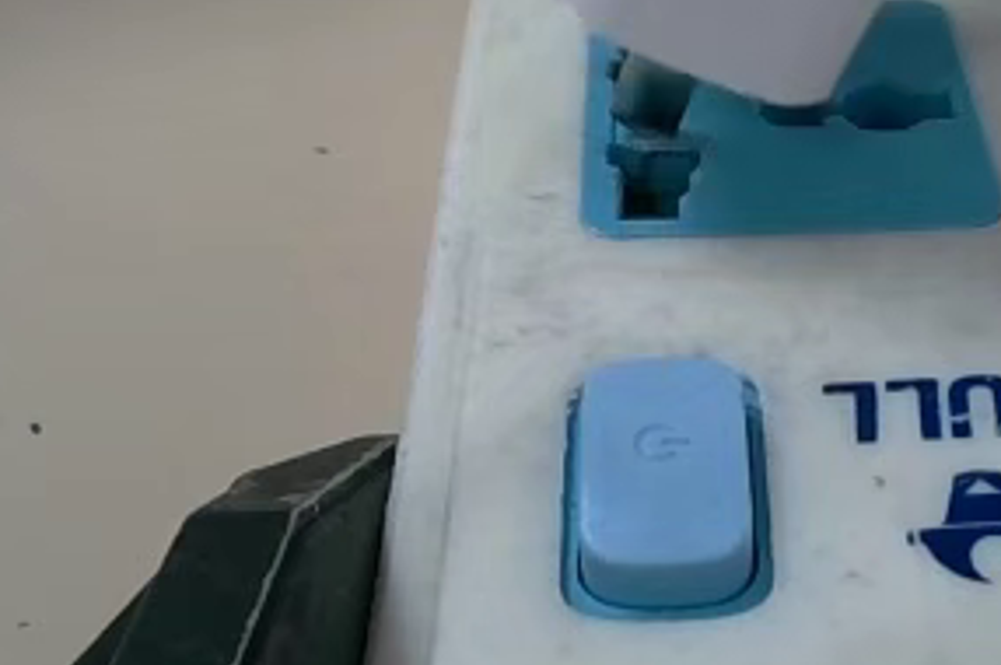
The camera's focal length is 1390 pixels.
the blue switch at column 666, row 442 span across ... 1.1 centimeters.
